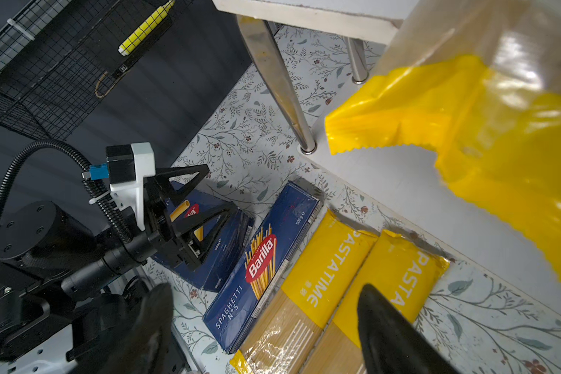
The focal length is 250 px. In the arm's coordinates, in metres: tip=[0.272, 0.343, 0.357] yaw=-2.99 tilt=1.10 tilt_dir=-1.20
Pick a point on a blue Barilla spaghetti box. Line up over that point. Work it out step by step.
Blue Barilla spaghetti box: at (231, 315)
Spot straight below the gripper: (354, 322)
Gap right in the image ~ -0.185 m
Gap up in the image ~ 0.012 m
Image right, in the arm's axes = (cos(yaw), sin(yaw)) = (cos(-2.99), sin(-2.99)) = (-0.989, -0.151)
Image up, in the arm's axes = (-sin(yaw), cos(yaw)) = (0.151, -0.989)
Move = gap right * image right + gap up * image up = -0.185 * (-0.989, -0.151) + 0.012 * (0.151, -0.989) = (0.185, 0.016) m
Goal = tip + move = (0.272, 0.343) + (0.185, 0.016) = (0.457, 0.359) m
Distance to move = sqrt(0.185**2 + 0.016**2) = 0.186 m
Lined up before the move (within 0.02 m)? 0.186 >= 0.02, so no
